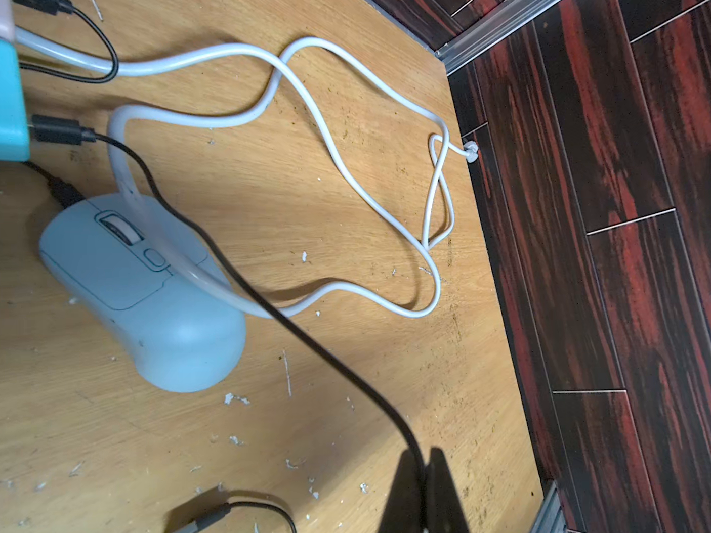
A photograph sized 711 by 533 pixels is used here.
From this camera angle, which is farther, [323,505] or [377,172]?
[377,172]

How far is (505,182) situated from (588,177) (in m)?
0.126

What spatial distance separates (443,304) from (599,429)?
0.324 m

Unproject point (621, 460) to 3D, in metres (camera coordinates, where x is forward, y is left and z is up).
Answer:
(0.442, -0.394, -0.271)

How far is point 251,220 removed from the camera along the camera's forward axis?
268mm

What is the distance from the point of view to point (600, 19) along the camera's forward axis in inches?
16.92

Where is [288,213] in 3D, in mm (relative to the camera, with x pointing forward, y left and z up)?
(291, 51, 40)

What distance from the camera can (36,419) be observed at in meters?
0.179

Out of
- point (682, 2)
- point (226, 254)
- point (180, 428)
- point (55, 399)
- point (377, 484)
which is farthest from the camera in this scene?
point (682, 2)

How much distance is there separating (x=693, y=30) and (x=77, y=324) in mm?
652

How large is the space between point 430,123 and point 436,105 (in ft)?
0.149

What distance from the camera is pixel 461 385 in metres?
0.406

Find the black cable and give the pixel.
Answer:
(338, 363)

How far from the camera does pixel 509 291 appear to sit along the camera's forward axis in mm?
547

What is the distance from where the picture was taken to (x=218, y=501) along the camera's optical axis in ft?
0.706

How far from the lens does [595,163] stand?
443mm

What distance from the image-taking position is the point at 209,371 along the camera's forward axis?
20.7 centimetres

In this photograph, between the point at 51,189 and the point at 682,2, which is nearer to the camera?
the point at 51,189
